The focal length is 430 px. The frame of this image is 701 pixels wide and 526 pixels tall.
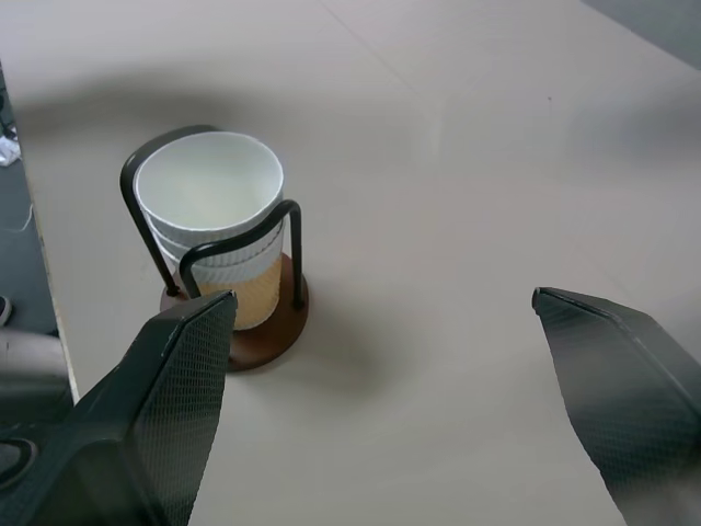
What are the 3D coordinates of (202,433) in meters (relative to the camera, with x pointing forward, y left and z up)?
(0.079, 0.026, -0.031)

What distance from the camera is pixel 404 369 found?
0.289 m

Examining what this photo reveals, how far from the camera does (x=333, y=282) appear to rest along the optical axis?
324 millimetres

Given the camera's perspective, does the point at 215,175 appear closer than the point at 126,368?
No

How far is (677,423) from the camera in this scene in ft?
0.202

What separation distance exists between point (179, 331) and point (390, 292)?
259mm

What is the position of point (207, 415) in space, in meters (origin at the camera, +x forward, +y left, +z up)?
(0.082, 0.026, -0.029)

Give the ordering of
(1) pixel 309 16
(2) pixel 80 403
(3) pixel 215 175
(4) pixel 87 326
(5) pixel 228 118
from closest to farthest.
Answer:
(2) pixel 80 403, (3) pixel 215 175, (4) pixel 87 326, (5) pixel 228 118, (1) pixel 309 16

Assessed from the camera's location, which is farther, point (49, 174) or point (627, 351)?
point (49, 174)

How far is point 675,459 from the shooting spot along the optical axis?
6.2 centimetres

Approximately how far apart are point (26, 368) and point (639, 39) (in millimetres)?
869

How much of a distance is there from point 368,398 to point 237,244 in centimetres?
13.6

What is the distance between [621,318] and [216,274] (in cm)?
18.4

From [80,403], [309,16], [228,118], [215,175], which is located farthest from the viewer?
[309,16]

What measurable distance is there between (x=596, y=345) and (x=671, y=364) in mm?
13

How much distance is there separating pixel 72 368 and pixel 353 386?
0.596 feet

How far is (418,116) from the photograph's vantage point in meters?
0.455

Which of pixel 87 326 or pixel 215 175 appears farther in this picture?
pixel 87 326

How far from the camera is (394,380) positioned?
0.284 meters

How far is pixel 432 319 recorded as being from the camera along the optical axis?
0.313 m

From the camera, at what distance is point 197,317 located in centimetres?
8.0

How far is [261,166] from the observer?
22.2 cm

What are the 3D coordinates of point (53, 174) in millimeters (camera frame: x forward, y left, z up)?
(377, 257, 77)
